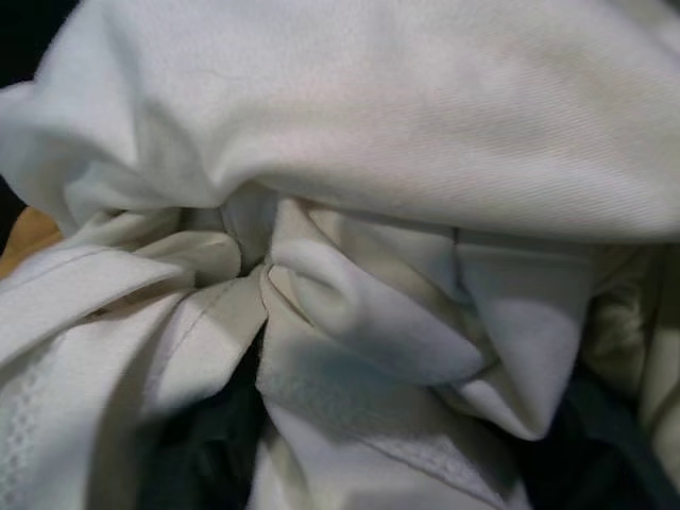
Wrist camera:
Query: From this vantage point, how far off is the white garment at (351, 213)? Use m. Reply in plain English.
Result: Along the camera's viewing axis, the white garment at (351, 213) is 0.060 m out.
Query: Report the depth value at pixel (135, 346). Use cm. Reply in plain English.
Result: The range from the camera to pixel (135, 346) is 6.3 cm.
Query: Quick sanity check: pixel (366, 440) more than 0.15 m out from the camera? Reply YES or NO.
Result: NO
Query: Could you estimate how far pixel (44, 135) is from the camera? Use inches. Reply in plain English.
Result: From where the picture was taken, pixel (44, 135) is about 2.9 in away.
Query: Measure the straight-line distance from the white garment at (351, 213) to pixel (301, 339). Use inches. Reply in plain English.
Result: The segment joining the white garment at (351, 213) and pixel (301, 339) has a length of 0.9 in.
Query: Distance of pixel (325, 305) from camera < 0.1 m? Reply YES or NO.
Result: YES
